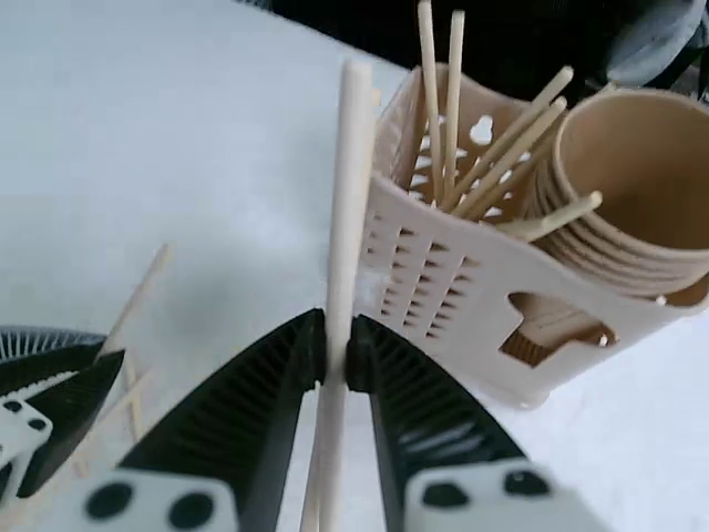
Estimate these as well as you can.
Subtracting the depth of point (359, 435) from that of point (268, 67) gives 7.2 inches.
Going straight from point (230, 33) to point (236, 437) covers 20.0 inches.
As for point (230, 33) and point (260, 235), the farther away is point (230, 33).
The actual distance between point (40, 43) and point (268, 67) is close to 9.0 inches.
